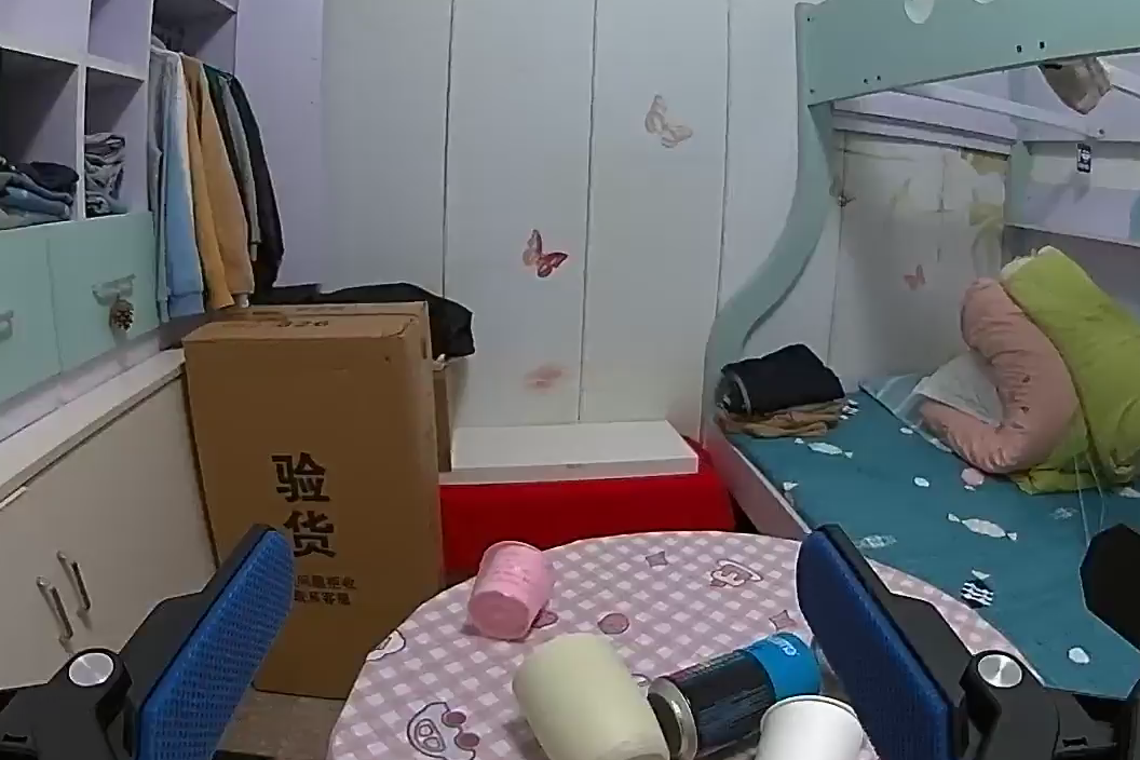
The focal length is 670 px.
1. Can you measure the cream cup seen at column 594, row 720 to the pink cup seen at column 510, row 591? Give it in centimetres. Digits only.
17.4
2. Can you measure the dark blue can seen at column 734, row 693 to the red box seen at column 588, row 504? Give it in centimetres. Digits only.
118.1
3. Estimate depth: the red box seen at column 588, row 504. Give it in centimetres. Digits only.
153.5
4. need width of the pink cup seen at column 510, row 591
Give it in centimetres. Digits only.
6.3
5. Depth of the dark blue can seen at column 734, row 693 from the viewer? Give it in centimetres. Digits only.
36.4
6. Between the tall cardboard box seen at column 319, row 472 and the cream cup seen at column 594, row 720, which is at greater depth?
tall cardboard box
